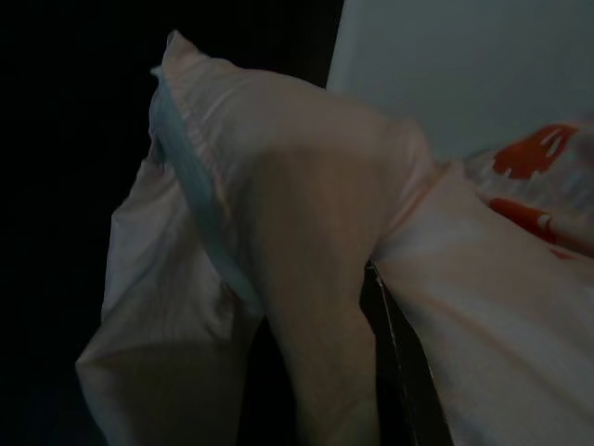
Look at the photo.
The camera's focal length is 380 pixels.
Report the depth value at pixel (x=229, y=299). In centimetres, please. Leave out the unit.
11.4
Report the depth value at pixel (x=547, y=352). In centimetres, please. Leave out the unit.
8.9
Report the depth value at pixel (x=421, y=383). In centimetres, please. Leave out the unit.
6.5
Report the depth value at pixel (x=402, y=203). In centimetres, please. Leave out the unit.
11.3
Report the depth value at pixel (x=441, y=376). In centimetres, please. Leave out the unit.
8.1
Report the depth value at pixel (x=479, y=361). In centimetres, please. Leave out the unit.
8.4
